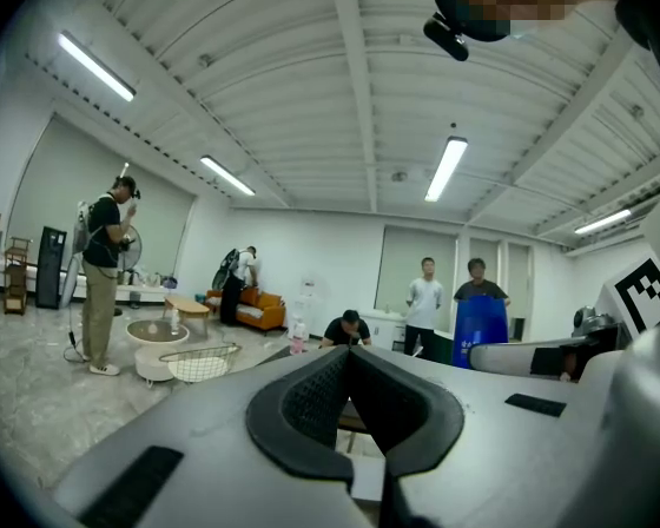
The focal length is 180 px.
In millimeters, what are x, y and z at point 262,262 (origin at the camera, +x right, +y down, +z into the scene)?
(-1526, -36, 3893)

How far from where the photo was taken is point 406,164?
2.020m

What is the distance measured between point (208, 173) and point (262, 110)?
241.2 cm

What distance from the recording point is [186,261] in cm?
347.5

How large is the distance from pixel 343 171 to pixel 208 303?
3637 millimetres

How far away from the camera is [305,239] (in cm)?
373.9

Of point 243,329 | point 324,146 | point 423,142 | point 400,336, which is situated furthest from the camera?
point 243,329

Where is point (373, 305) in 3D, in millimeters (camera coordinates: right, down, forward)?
(802, 793, 3231)

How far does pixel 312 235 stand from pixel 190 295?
322.4 centimetres

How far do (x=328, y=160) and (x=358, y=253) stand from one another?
71.36 inches

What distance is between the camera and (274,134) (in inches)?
75.18

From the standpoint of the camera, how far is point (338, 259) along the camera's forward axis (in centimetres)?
351.2

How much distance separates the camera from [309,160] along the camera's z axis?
2.369 m

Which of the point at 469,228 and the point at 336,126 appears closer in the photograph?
the point at 336,126

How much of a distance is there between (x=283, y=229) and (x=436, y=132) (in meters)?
3.351

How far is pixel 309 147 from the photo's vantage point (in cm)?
208.4

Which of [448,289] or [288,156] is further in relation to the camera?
[448,289]

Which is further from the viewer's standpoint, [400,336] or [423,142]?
[400,336]

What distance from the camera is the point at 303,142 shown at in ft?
6.525

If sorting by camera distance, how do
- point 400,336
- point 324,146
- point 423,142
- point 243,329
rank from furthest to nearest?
point 243,329 > point 400,336 > point 324,146 > point 423,142

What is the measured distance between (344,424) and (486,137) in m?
2.525

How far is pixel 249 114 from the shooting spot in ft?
5.195

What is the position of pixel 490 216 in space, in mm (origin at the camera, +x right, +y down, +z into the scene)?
(3056, -908, 2571)
